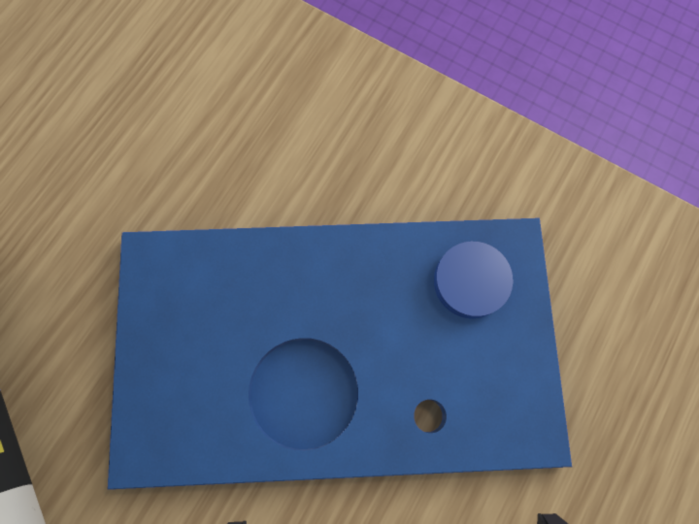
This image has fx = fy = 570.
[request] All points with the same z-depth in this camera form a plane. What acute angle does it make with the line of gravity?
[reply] 76 deg
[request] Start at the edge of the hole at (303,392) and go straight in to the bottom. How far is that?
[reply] 0.7 cm
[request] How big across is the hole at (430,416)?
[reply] 1.5 cm
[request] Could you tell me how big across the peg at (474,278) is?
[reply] 3.5 cm
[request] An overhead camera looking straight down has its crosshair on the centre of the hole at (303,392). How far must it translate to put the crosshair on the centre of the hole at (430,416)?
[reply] 5.8 cm
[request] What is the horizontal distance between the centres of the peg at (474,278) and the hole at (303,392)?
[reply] 9.3 cm
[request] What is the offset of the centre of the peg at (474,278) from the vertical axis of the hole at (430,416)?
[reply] 6.5 cm
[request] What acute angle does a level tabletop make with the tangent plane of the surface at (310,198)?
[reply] 0 deg
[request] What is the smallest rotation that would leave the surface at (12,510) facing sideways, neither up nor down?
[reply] 14 deg
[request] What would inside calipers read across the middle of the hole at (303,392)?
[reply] 4.9 cm
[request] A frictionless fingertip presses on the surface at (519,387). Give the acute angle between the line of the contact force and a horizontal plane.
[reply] 90 deg
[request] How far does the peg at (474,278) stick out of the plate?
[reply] 0.9 cm
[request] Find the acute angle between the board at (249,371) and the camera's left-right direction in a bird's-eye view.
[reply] 2 deg
